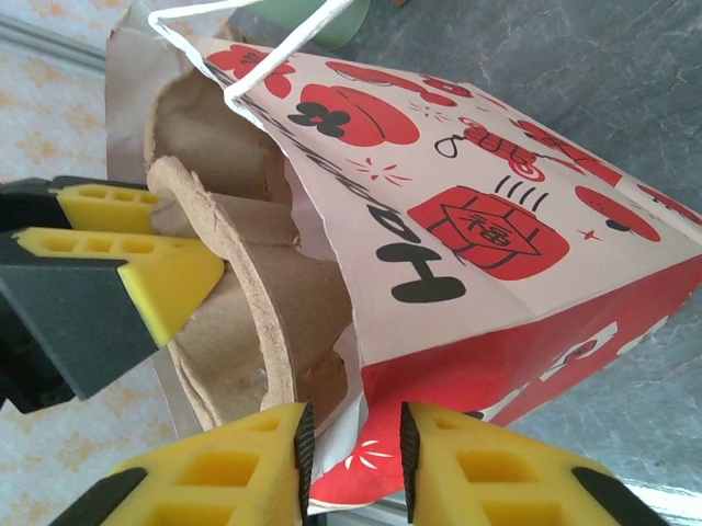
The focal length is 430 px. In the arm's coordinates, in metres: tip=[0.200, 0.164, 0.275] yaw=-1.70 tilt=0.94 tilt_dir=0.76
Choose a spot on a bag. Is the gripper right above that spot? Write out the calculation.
Bag: pixel (534, 254)
Where the gripper would land: (655, 337)
Offset right in the picture ~ 0.013 m, after correcting for the viewing angle (in raw pixels, the point is left of the landing spot)
Offset up in the picture ~ 0.039 m
Picture right, in the arm's axes = (cos(yaw), sin(yaw)) = (cos(-1.70), sin(-1.70)) = (-0.129, -0.992)
Picture up, in the arm's axes = (-sin(yaw), cos(yaw)) = (0.992, -0.129)
Move = offset right * picture right + offset up * picture up = 0.013 * (-0.129, -0.992) + 0.039 * (0.992, -0.129) = (0.037, -0.018) m
New position = tip + move = (0.200, 0.164) + (0.037, -0.018) = (0.237, 0.146) m
Length of the move = sqrt(0.037**2 + (-0.018)**2) = 0.041 m
Lined up (within 0.02 m)? 0.041 >= 0.02, so no
